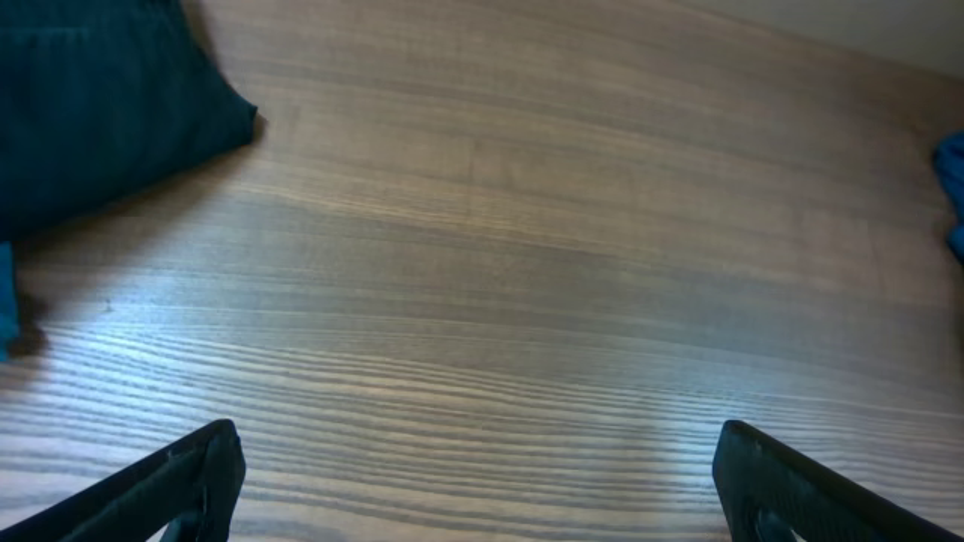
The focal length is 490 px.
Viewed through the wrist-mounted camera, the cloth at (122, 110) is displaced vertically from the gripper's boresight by twenty-six millimetres up.
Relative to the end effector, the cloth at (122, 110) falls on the left.
